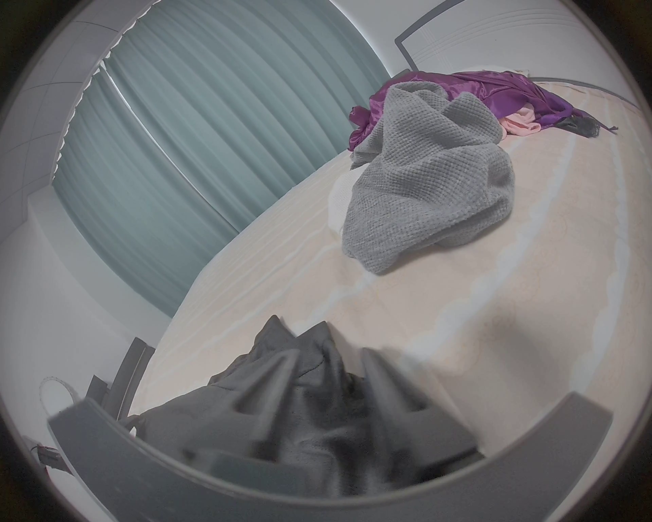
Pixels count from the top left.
The surface at x=211, y=129 further away than the surface at x=186, y=357? Write 1 for yes and 0 for no. Answer: 1
The surface at x=466, y=290 further away than the surface at x=292, y=293? Write 1 for yes and 0 for no. Answer: 0
I'd like the distance from the camera to the surface at x=194, y=163. Answer: 100.8cm
Give the depth of the surface at x=196, y=142 relative to the camera. Answer: 93.0cm
Distance of the surface at x=181, y=151 from the lens? Answer: 93.4cm
How long would a straight line from the surface at x=194, y=163 to the surface at x=211, y=129 be? Answer: 28.5cm
Please give distance of the surface at x=466, y=290 from the surface at x=292, y=293. Answer: 16.9cm
